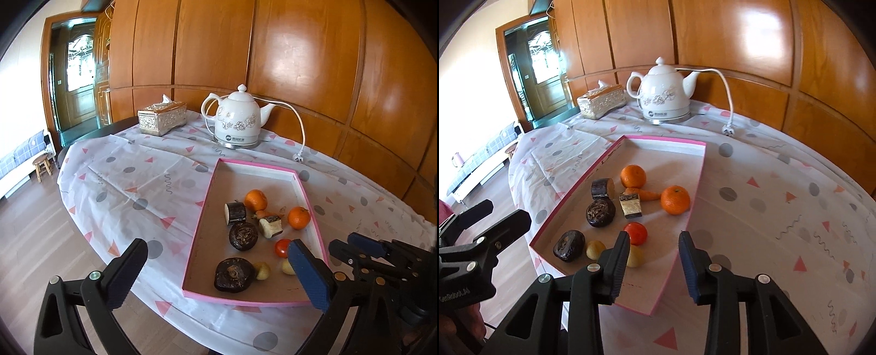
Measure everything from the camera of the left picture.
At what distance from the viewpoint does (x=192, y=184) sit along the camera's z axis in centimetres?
35.1

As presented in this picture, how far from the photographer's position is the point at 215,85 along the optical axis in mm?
595

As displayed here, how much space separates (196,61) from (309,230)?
0.739m

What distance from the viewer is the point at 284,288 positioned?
18.4cm

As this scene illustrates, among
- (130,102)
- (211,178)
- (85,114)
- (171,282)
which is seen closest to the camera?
(171,282)

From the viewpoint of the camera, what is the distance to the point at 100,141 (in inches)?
19.90

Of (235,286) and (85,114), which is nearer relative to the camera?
(235,286)

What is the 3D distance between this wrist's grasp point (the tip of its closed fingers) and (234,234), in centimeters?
10.3

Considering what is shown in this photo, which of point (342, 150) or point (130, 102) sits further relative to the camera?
point (130, 102)

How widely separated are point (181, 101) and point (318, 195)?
2.334 feet

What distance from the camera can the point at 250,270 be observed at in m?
0.179

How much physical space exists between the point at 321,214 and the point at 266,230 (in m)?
0.158

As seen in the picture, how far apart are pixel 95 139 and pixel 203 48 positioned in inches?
22.38

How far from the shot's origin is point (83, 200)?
0.935ft

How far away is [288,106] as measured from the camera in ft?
1.514

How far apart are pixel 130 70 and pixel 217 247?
1.132 m

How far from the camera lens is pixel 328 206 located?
0.330m

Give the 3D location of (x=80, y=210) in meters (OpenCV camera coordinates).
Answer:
(-0.293, 0.043, 0.270)

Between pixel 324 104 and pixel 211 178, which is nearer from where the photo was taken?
pixel 211 178

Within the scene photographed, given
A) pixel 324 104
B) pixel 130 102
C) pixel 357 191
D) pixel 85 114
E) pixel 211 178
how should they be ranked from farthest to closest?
pixel 85 114
pixel 130 102
pixel 324 104
pixel 357 191
pixel 211 178

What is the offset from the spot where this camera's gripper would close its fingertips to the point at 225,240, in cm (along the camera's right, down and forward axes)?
(1.3, 4.0, 11.4)

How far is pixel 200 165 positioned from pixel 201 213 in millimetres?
189

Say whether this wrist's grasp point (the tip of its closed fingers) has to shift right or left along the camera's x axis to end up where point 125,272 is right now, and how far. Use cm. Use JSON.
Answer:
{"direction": "left", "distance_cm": 5.0}

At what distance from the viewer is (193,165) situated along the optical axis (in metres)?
0.407

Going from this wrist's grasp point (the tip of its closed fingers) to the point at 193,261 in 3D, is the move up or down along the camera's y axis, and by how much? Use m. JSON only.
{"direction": "down", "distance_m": 0.058}

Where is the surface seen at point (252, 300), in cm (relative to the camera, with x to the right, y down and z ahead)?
(4.4, 13.6, 17.3)

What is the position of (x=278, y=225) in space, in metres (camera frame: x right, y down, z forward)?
(0.092, 0.053, 0.237)
